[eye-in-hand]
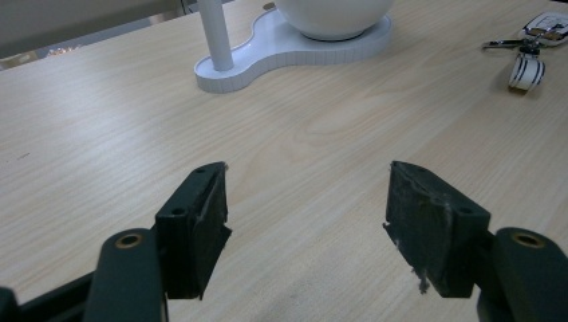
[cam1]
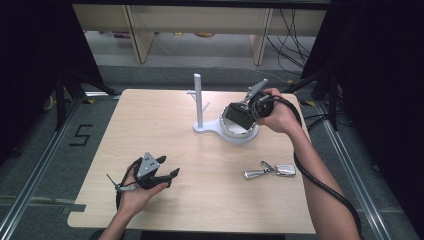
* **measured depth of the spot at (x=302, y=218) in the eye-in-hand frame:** 172 mm
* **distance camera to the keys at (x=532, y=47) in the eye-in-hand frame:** 288 mm
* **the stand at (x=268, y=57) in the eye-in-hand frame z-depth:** 294 mm
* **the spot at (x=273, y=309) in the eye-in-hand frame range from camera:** 136 mm
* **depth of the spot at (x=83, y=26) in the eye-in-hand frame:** 1222 mm
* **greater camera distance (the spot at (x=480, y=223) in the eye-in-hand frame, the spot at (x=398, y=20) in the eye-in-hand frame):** the spot at (x=398, y=20) in the eye-in-hand frame
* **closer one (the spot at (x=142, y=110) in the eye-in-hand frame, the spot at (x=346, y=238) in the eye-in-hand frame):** the spot at (x=346, y=238) in the eye-in-hand frame
